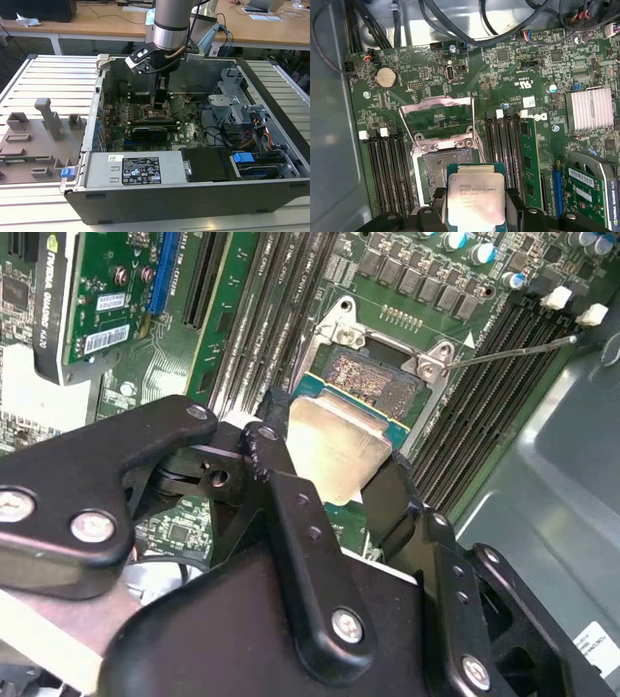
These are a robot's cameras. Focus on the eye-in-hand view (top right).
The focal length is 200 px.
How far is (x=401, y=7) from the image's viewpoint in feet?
0.72

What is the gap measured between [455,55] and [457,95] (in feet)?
0.14

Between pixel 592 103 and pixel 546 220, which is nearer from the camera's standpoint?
pixel 546 220

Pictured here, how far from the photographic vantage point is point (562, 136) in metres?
0.22

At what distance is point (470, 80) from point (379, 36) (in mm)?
109

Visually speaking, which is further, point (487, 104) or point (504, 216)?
point (487, 104)

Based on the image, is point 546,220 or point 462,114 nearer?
point 546,220

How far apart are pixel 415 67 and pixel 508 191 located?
0.15 meters

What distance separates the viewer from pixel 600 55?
0.720 ft

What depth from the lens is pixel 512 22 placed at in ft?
0.74

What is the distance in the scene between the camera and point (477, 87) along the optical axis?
214mm

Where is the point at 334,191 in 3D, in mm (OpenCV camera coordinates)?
(-108, 63, 163)

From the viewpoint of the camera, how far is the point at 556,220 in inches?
4.23

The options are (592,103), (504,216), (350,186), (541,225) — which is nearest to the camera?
(541,225)

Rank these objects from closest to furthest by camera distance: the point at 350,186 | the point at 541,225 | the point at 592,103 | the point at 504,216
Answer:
the point at 541,225 → the point at 504,216 → the point at 350,186 → the point at 592,103

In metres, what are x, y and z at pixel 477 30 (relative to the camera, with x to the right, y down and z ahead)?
(0.015, -0.095, 0.223)

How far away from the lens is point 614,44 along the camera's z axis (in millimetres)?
220

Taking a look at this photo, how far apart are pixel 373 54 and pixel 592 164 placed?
220mm

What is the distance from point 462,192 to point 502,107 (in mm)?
99

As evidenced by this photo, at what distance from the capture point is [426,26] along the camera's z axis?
221 millimetres

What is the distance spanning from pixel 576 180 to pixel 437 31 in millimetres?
207

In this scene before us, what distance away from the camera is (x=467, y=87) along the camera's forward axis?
8.40 inches

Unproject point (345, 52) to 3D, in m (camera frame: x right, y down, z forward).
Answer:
(-0.125, -0.067, 0.209)
